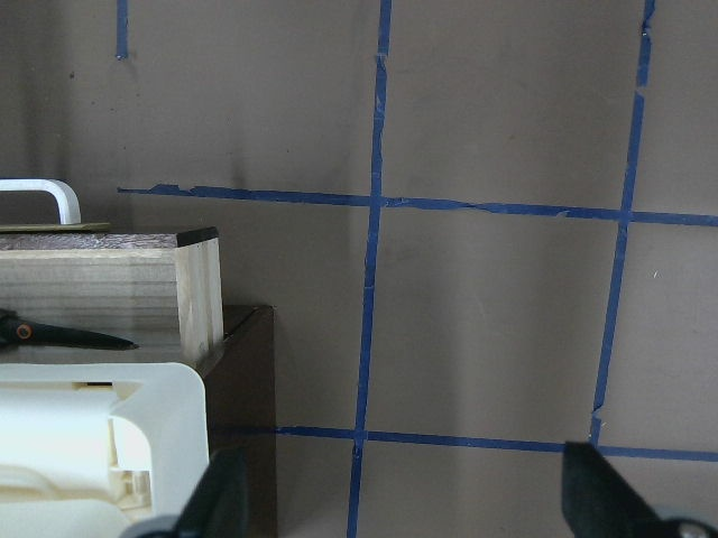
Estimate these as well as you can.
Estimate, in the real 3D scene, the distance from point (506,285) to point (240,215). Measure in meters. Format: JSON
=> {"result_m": 0.268}
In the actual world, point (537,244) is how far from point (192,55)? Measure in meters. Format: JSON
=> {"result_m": 0.373}
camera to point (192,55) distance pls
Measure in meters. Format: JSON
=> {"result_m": 0.485}
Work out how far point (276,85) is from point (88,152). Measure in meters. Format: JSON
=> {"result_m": 0.195}
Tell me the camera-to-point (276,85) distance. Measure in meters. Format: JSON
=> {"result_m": 0.486}
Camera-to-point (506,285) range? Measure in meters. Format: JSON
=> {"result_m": 0.508}
